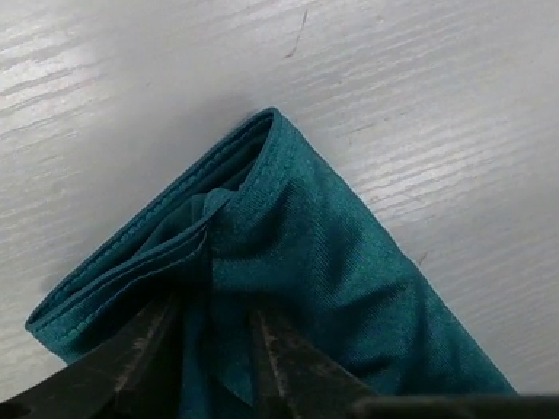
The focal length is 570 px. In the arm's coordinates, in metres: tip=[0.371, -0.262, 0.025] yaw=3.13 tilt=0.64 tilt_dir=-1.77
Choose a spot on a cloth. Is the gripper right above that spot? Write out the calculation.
Cloth: pixel (259, 224)
Where the gripper would land: (214, 302)
Error right in the picture ≈ 0.010 m
Error up in the picture ≈ 0.024 m
Picture right, in the arm's axes = (cos(yaw), sin(yaw)) = (cos(3.13), sin(3.13)) = (-1.000, 0.012)
Picture up, in the arm's axes = (-sin(yaw), cos(yaw)) = (-0.012, -1.000)
Move = error right × picture right + error up × picture up = 0.010 × (-1.000, 0.012) + 0.024 × (-0.012, -1.000) = (-0.010, -0.024) m
Goal = tip + move = (0.371, -0.262) + (-0.010, -0.024) = (0.361, -0.286) m
Length of the move = √((-0.010)² + (-0.024)²) = 0.026 m
Lined up (within 0.02 m)? 0.026 ≥ 0.02, so no
